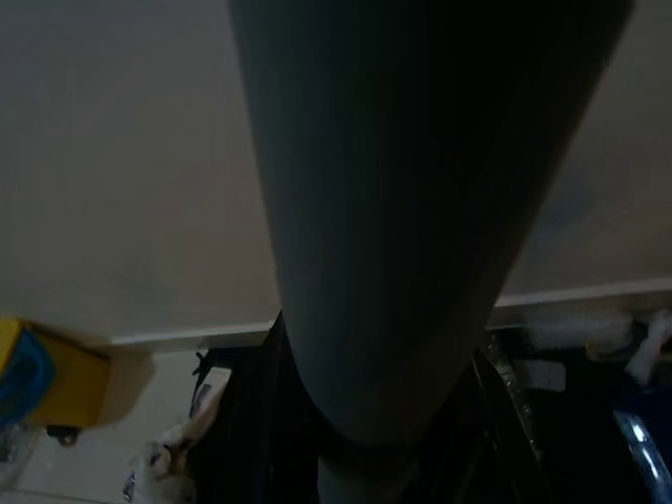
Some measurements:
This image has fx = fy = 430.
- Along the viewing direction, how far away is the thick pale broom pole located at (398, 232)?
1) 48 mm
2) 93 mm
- 1)
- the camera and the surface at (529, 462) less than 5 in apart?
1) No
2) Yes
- 2)
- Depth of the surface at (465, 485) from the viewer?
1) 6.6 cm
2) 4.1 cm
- 1)
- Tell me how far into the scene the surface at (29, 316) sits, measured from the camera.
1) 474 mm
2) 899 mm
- 2)
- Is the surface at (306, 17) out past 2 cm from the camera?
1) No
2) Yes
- 2)
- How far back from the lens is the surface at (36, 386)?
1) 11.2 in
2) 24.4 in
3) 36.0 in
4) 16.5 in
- 3)
